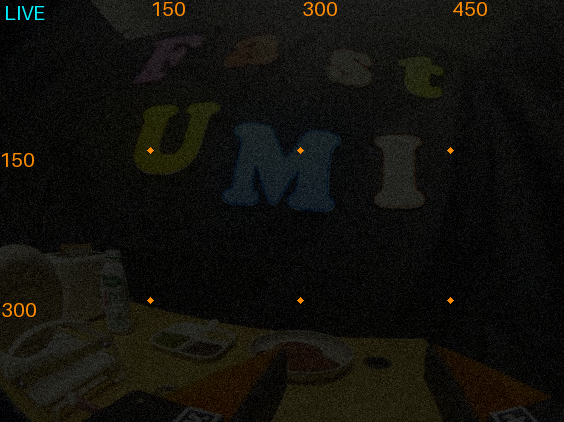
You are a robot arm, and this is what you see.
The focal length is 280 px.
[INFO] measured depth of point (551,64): 0.483 m
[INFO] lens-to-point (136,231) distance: 0.859 m
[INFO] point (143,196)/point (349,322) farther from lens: point (143,196)
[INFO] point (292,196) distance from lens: 0.853 m
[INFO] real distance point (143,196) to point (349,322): 0.805 m
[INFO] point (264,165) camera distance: 0.880 m
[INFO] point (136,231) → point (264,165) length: 0.493 m
